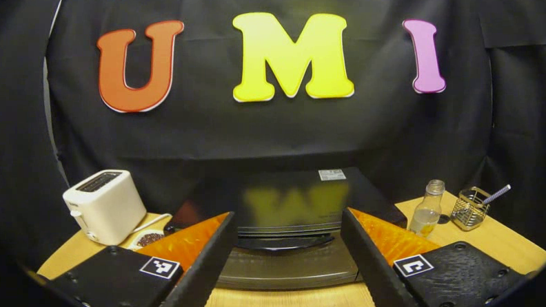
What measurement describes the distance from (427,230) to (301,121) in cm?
42.1

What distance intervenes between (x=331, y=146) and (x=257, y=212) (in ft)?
1.189

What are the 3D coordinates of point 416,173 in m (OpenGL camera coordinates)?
(0.471, -0.095, -0.619)

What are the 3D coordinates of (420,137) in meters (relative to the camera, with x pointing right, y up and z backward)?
(0.472, 0.043, -0.591)

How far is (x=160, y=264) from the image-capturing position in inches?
2.94

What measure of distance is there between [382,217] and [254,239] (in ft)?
0.508

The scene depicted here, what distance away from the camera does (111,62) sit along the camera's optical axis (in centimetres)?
47.1

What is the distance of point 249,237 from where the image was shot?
238 millimetres

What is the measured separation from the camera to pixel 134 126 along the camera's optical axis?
52.8cm

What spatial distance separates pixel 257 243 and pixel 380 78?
58.1 cm

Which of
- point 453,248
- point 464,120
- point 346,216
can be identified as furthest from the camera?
point 464,120

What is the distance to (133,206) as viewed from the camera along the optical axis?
480 mm

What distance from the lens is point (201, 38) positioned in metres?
0.496

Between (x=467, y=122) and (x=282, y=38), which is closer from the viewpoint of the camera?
(x=282, y=38)

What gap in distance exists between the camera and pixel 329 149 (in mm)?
583

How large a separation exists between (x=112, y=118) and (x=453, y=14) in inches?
48.86

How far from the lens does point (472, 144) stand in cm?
60.3

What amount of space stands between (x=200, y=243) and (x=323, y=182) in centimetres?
29.0

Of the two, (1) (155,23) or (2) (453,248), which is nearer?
(2) (453,248)

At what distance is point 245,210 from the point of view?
292 millimetres

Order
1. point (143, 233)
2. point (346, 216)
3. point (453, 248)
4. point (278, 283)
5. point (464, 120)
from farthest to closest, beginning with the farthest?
point (464, 120), point (143, 233), point (278, 283), point (346, 216), point (453, 248)

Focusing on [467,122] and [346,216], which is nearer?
[346,216]

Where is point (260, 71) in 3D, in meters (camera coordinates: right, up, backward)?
(-0.034, 0.236, -0.529)
